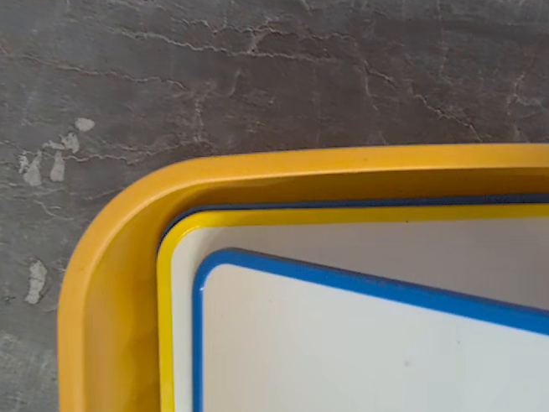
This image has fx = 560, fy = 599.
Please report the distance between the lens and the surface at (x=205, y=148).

26.1 centimeters from the camera.

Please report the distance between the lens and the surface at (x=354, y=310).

19.0 centimeters from the camera.

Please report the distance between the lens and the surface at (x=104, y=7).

25.1 centimeters from the camera.

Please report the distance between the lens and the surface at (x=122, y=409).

23.0 centimeters from the camera.

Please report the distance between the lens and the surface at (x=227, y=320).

21.3 centimeters from the camera.

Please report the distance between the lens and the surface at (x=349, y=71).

25.4 centimeters from the camera.

